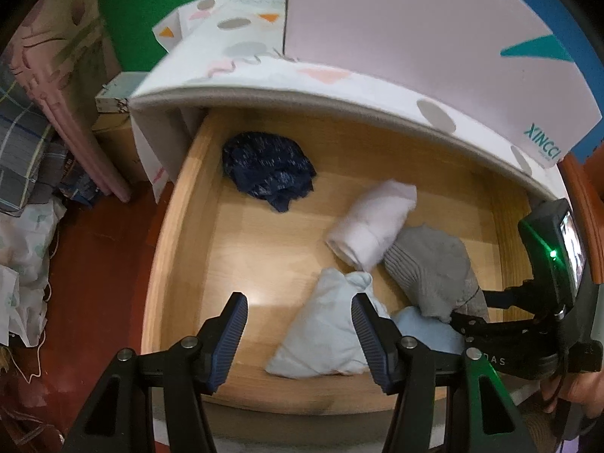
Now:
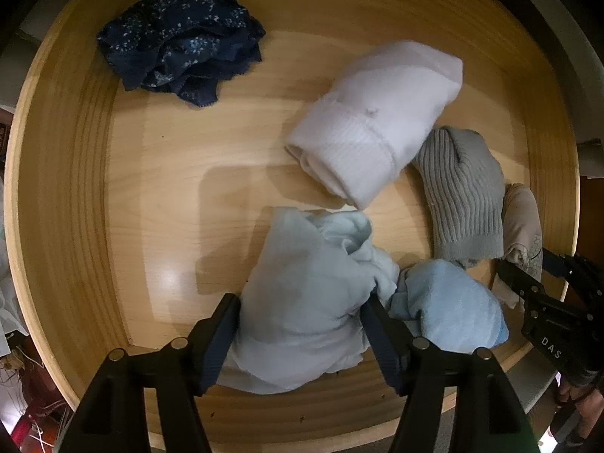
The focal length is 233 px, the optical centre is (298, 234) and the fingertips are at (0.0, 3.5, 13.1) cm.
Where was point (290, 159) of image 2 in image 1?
[327, 249]
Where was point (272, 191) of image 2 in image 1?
[316, 265]
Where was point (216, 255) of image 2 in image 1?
[281, 297]
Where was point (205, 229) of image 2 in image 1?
[275, 281]
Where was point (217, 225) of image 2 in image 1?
[283, 280]
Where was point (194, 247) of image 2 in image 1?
[267, 291]
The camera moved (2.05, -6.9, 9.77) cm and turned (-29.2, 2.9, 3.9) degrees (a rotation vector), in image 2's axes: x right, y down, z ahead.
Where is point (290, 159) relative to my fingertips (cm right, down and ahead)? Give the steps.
Match in image 1: (327, 249)
Lens distortion: small
Without the rotation = (327, 249) rotated by (29.2, -2.9, -3.9) degrees = (314, 121)
Shift in y = 121 - 159 = -38 px
Pixels from centre = 121 - 234 = -113 px
Depth = (focal length * move down - pixels from centre * move ahead) / shift = (233 * (-6.9) - (-113) * 9.77) / (-38) = (-1607.7 - (-1104.01)) / (-38) = -503.69 / (-38) = 13.3 cm
Right of the camera ~ -0.5 cm
Down from the camera ~ -4.5 cm
From the fingertips = (right, down, depth) - fingertips = (-0.5, -4.5, 13.3) - (0.0, 3.5, 13.1) = (-0.5, -8.0, 0.2) cm
Between the fingers? no
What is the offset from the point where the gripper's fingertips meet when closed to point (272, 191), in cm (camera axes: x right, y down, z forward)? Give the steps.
Match in image 1: (316, 265)
Lens distortion: small
Without the rotation = (316, 265) rotated by (29.2, -2.9, -3.9) degrees = (303, 141)
Shift in y = 141 - 191 = -50 px
Pixels from centre = 141 - 234 = -93 px
Depth = (focal length * move down - pixels from centre * move ahead) / shift = (233 * (-6.9) - (-93) * 9.77) / (-50) = (-1607.7 - (-908.61)) / (-50) = -699.09 / (-50) = 14.0 cm
Right of the camera = (x - centre x) * depth / focal length = (272 - 298) * 14.0 / 233 = -1.6 cm
Down from the camera = (y - centre y) * depth / focal length = (191 - 234) * 14.0 / 233 = -2.6 cm
From the fingertips = (right, down, depth) - fingertips = (-1.6, -2.6, 14.0) - (0.0, 3.5, 13.1) = (-1.6, -6.1, 0.9) cm
Between the fingers? no
